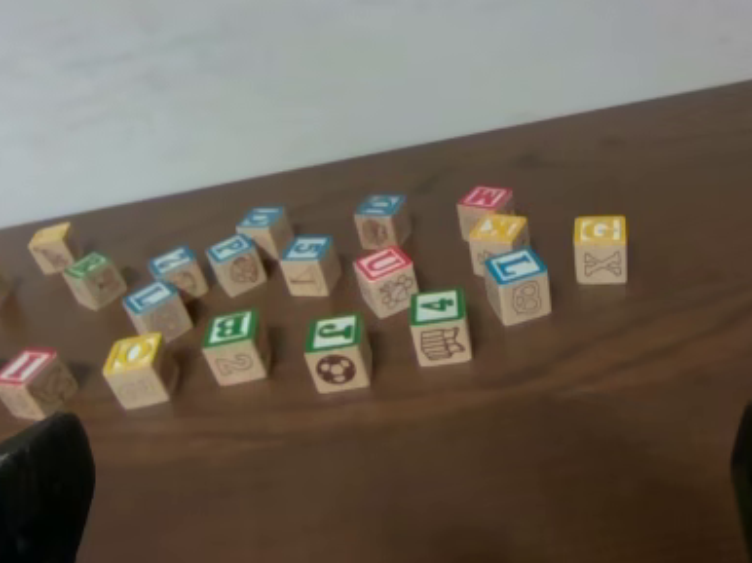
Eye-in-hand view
On the horizontal axis of the image, the gripper is positioned relative to the wooden cube @ <336, 351> on the right.
Relative to the block @ <236, 337>, the gripper is on the right.
